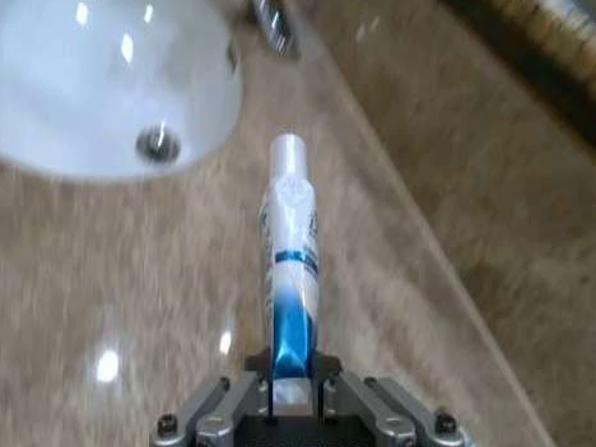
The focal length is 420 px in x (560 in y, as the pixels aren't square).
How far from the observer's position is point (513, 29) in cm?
32.4

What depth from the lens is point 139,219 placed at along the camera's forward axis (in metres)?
0.316

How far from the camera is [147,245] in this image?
305 mm

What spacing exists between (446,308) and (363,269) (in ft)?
0.249

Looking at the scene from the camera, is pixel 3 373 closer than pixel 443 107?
Yes

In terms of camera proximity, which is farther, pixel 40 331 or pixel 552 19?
pixel 552 19

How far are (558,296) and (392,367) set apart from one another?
12.4cm

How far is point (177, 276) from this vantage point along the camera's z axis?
0.297 meters

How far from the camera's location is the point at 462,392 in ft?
1.042

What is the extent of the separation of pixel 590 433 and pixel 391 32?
0.324 m

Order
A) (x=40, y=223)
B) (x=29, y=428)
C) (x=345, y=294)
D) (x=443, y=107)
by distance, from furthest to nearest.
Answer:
1. (x=443, y=107)
2. (x=345, y=294)
3. (x=40, y=223)
4. (x=29, y=428)

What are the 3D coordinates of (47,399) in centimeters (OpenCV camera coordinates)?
(-14.1, 7.4, 22.2)

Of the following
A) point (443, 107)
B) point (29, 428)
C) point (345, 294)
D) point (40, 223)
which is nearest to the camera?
point (29, 428)

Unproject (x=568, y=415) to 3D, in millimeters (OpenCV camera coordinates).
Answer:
(192, 103, 304)

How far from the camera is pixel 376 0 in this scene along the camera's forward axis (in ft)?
1.568

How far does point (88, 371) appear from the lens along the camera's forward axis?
239 millimetres

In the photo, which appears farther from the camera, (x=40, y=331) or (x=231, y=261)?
(x=231, y=261)

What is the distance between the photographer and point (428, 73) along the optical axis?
412mm

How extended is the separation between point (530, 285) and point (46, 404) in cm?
33.8

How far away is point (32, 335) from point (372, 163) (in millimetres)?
341

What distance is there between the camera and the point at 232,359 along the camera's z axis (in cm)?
27.4

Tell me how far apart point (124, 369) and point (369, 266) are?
0.210 meters

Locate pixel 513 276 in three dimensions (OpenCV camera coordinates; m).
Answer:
(0.171, 0.032, 0.339)
